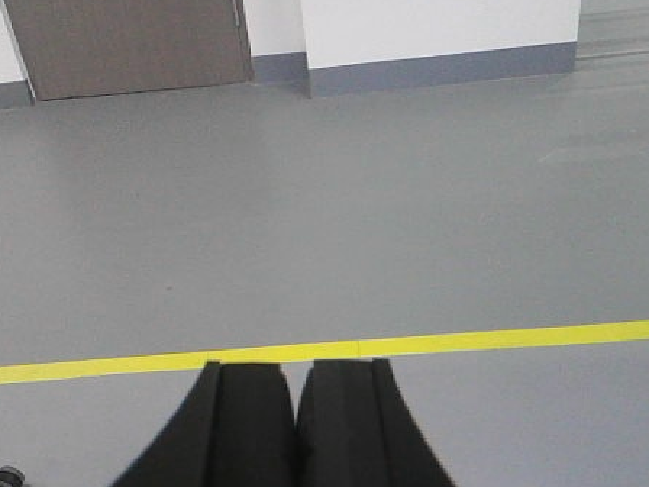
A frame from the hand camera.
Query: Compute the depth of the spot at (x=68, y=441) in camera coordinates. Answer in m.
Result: About 1.35 m
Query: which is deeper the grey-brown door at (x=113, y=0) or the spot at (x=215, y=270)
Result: The grey-brown door at (x=113, y=0)
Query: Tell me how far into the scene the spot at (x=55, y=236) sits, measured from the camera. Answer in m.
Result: About 2.04 m
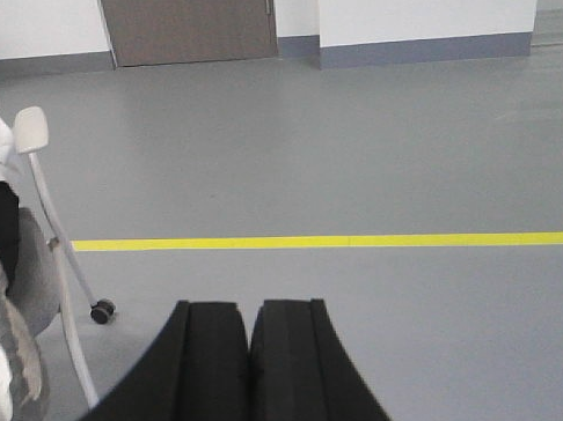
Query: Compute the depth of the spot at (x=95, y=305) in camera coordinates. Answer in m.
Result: About 1.46 m
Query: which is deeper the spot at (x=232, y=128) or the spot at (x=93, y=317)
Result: The spot at (x=232, y=128)
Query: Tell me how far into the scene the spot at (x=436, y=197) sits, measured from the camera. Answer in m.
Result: About 1.82 m
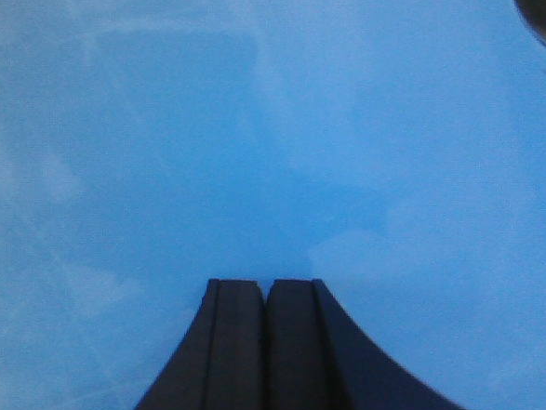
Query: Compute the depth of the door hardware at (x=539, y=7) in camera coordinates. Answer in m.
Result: About 0.12 m
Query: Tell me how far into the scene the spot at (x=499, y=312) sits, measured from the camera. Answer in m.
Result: About 0.13 m
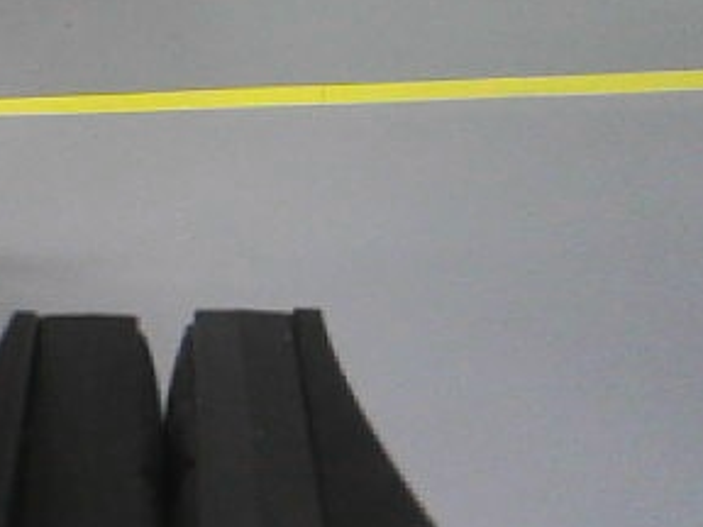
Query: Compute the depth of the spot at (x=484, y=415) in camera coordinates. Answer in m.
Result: About 1.36 m
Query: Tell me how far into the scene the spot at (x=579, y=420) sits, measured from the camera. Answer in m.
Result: About 1.35 m
